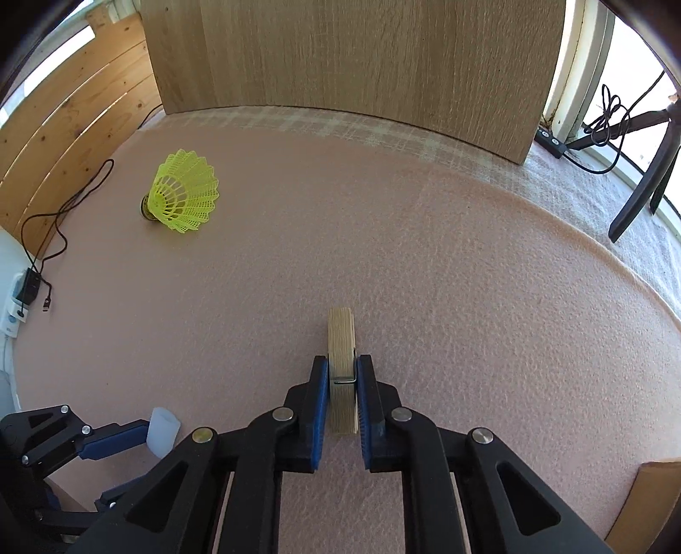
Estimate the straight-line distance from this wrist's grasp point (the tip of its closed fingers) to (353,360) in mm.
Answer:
17

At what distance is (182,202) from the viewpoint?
171mm

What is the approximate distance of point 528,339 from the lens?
0.122 metres

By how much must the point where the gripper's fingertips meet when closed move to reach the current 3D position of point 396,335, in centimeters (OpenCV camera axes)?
(2.7, -1.7, 0.3)

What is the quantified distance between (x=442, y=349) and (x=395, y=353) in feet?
0.080

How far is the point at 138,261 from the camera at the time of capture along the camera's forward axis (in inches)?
6.94

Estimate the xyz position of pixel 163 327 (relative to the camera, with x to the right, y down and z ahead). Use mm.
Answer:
(-122, 21, 149)

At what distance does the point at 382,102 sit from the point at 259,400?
0.259 meters

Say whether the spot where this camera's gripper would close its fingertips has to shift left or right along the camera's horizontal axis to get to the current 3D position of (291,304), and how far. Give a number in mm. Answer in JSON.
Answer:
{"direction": "left", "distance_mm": 29}

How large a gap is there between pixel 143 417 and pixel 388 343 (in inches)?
6.65

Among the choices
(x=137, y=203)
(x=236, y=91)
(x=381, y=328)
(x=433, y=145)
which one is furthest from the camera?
(x=236, y=91)

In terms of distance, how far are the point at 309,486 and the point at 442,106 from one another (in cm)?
28.7

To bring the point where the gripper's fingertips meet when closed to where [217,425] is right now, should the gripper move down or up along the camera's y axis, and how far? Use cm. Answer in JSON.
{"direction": "down", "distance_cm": 3.6}

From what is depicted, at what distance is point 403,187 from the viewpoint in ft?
0.557

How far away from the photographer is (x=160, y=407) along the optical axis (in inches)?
5.03

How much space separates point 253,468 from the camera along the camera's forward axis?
52 millimetres

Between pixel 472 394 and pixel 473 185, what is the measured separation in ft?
0.476

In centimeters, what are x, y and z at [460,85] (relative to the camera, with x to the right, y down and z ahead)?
(9.7, -17.3, 14.8)

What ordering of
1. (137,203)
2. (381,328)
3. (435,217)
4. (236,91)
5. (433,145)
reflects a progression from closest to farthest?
(381,328) < (435,217) < (433,145) < (137,203) < (236,91)

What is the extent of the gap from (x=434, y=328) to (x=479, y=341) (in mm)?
26

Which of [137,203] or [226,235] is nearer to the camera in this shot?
[226,235]

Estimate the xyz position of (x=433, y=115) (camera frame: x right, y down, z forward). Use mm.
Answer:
(81, -161, 183)

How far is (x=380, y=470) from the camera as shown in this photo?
0.205 ft

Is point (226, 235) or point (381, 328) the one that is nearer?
point (381, 328)

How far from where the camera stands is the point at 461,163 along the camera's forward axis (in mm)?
180

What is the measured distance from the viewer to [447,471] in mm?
50

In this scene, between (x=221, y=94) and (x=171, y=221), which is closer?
(x=171, y=221)
